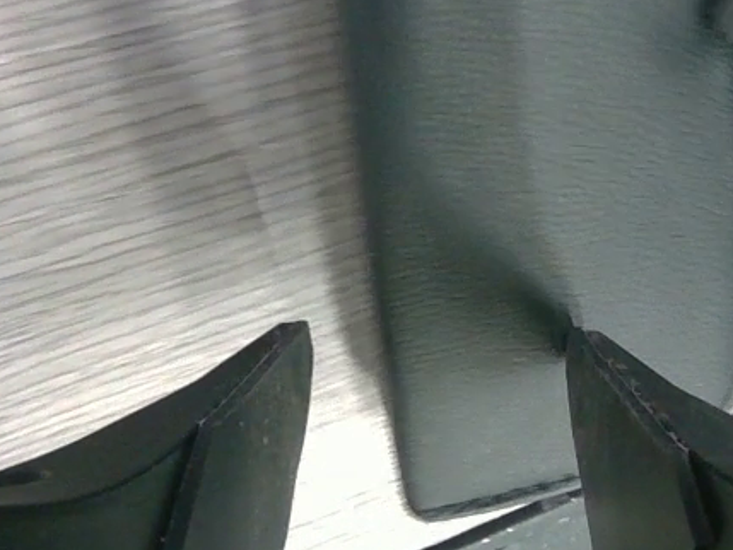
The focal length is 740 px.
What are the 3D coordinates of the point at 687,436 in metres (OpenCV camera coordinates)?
(0.038, 0.019, 0.083)

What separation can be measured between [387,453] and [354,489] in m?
0.015

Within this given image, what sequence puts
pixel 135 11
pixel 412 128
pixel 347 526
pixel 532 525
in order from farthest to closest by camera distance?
1. pixel 532 525
2. pixel 347 526
3. pixel 412 128
4. pixel 135 11

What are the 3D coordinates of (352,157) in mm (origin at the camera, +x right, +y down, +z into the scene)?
(-2, -25, 156)

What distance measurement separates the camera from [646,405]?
95mm

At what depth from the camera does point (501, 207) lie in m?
0.164

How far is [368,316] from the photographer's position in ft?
0.601

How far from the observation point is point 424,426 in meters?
0.197

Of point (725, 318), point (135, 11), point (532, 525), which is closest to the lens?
point (135, 11)

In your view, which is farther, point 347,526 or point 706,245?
point 347,526

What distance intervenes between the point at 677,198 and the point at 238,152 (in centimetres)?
10.7

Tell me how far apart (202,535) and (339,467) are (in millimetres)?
126

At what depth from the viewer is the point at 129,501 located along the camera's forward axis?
69 mm

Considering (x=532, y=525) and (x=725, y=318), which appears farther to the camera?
(x=532, y=525)

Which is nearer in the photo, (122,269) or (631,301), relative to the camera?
(122,269)

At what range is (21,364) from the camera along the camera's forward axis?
163 millimetres

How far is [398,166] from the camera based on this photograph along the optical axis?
0.509 ft

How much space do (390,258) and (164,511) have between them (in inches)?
3.93

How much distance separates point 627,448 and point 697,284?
0.381 ft

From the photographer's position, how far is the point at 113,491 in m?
0.068

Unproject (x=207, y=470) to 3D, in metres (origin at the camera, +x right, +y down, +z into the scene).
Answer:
(-0.018, 0.023, 0.089)

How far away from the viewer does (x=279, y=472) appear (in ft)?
0.406

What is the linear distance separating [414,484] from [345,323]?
59mm
